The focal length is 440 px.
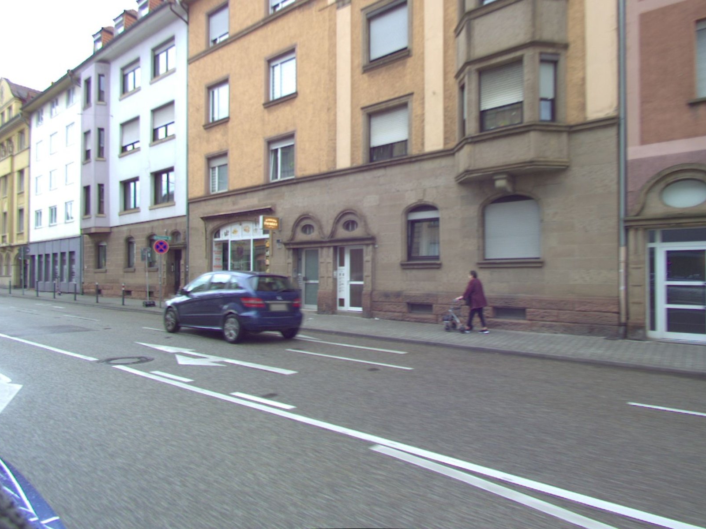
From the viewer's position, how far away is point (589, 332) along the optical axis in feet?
33.6

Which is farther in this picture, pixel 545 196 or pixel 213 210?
pixel 213 210

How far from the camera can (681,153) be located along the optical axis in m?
9.19

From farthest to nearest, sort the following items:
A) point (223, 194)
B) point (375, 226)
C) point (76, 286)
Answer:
1. point (76, 286)
2. point (223, 194)
3. point (375, 226)

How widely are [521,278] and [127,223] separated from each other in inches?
869

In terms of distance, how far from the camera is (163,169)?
22.6 meters

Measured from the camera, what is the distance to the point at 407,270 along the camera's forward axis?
1350 cm

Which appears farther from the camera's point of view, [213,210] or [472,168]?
[213,210]

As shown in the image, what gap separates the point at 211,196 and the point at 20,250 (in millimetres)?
27132

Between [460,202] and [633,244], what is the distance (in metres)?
4.41

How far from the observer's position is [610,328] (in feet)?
32.6

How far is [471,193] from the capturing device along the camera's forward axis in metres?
12.2

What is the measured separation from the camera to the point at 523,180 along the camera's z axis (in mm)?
11320

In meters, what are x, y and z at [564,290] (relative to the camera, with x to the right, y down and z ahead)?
(5.19, 0.62, 10.68)

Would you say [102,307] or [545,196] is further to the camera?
[102,307]

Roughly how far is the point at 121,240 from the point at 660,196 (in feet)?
84.6

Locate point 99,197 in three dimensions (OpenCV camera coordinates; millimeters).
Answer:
(-15139, -3918, 26663)

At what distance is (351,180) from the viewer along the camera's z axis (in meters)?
15.0

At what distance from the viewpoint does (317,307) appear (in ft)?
30.9

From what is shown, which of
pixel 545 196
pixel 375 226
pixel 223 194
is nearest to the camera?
pixel 545 196

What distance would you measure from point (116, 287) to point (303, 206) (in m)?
15.5

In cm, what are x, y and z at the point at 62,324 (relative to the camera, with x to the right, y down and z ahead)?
(-883, 177, 1363)

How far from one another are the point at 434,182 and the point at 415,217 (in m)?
1.24
